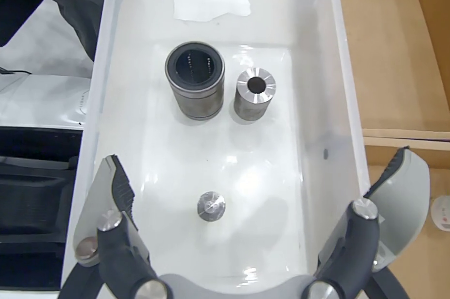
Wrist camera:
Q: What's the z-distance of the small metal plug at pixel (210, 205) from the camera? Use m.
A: 0.189m
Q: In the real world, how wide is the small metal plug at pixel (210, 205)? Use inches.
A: 0.9in
